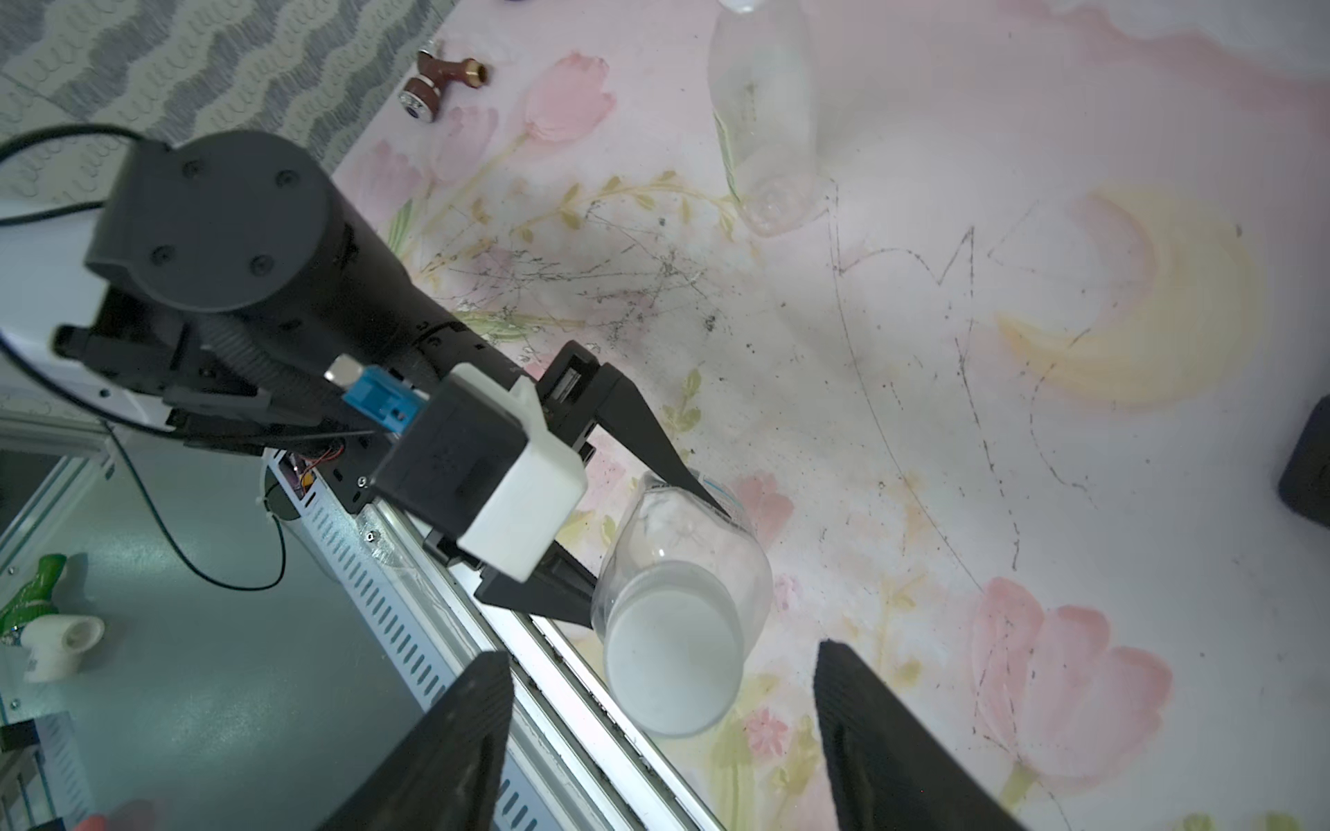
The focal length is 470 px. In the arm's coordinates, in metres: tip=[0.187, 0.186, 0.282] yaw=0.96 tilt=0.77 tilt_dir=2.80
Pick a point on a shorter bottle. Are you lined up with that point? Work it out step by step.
Shorter bottle: at (681, 601)
Going straight down, the gripper lands at: (690, 642)
Error right in the picture ≈ -0.002 m
Error up in the picture ≈ 0.010 m
Picture right, in the arm's axes = (cos(yaw), sin(yaw)) = (cos(0.96), sin(0.96)) = (0.574, 0.819)
Picture up, in the arm's axes = (-sin(yaw), cos(yaw)) = (-0.819, 0.574)
Move = error right × picture right + error up × picture up = -0.002 × (0.574, 0.819) + 0.010 × (-0.819, 0.574) = (-0.009, 0.004) m
New position = tip + move = (0.187, 0.186) + (-0.009, 0.004) = (0.178, 0.190) m
Length of the move = √((-0.009)² + 0.004²) = 0.010 m
Lined up (within 0.02 m)? 0.010 < 0.02, so yes
